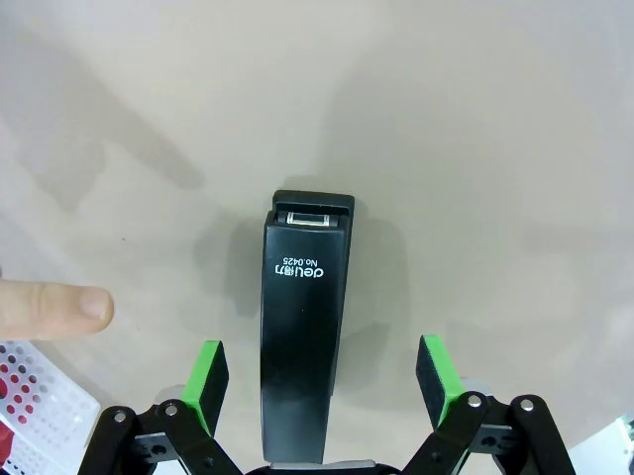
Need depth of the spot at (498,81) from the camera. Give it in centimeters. Approximately 11.6 cm.
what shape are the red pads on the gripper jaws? The pads on the jaws are green, not red.
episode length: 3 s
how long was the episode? 3 s
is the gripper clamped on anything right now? No, its jaws are open with a gap on either side of the stapler.
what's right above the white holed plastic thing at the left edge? a person's finger
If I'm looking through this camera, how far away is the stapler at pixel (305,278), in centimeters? Approximately 12.1 cm.
